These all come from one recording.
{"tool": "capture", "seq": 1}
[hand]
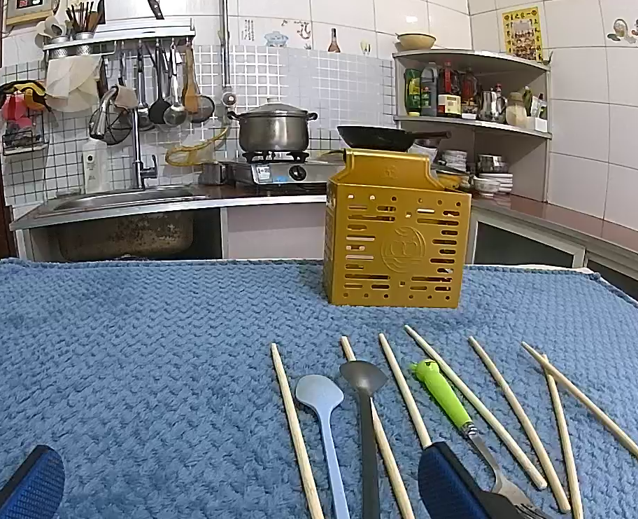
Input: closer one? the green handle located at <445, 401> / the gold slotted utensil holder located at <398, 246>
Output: green handle
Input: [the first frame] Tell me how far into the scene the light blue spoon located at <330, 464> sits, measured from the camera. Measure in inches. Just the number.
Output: 8.8
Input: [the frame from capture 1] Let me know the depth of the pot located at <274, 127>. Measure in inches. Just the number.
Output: 55.5
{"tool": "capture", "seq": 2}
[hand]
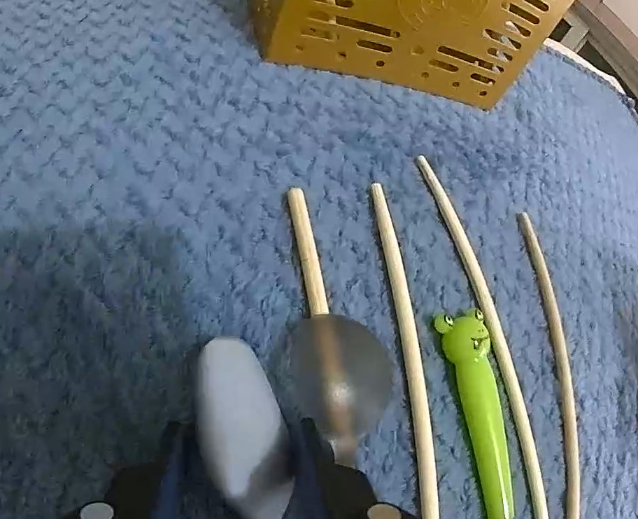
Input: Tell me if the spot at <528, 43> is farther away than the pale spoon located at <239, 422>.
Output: yes
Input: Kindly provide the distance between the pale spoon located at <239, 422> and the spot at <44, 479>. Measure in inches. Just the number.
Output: 2.4
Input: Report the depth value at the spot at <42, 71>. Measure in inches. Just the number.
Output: 6.3
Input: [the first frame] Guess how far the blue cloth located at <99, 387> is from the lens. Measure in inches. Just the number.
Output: 11.0
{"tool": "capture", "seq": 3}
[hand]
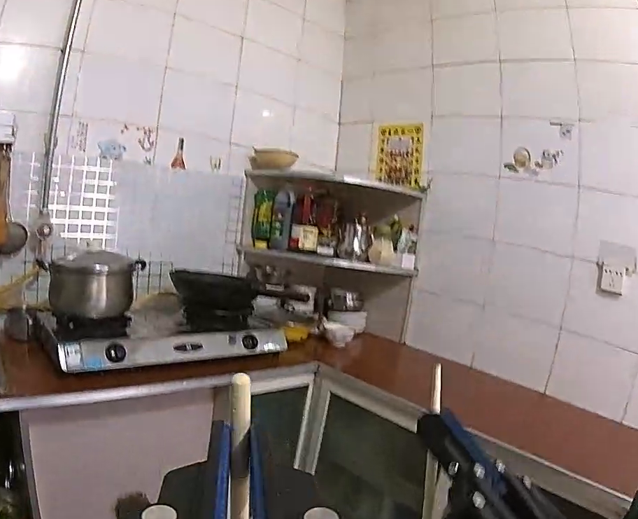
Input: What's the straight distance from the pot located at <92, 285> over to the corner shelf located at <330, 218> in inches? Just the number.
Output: 43.1
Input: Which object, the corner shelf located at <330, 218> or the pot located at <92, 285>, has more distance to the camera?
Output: corner shelf
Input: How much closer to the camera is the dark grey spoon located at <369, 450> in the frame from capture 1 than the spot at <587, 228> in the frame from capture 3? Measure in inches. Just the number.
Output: 42.4
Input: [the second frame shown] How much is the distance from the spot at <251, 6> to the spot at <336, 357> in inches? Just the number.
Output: 8.1
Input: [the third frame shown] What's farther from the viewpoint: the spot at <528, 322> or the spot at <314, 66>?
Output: spot at <314, 66>
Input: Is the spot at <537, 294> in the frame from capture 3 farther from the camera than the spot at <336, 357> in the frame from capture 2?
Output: yes
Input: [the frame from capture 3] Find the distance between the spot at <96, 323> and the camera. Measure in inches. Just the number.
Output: 41.6
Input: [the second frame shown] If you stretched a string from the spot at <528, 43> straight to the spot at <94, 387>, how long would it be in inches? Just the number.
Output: 10.7
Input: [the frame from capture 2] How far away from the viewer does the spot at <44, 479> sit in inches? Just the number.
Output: 3.6
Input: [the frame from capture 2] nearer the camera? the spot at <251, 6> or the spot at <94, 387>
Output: spot at <94, 387>
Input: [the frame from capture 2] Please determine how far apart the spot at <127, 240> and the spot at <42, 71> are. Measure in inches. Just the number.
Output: 4.3
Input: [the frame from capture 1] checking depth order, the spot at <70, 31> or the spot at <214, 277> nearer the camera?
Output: spot at <214, 277>
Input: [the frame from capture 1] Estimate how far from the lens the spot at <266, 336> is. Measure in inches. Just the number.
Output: 15.0
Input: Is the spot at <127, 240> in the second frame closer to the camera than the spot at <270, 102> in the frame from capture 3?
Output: yes
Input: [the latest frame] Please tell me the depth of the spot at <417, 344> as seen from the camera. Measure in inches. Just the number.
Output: 69.9
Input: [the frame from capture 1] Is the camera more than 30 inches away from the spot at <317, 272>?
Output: no
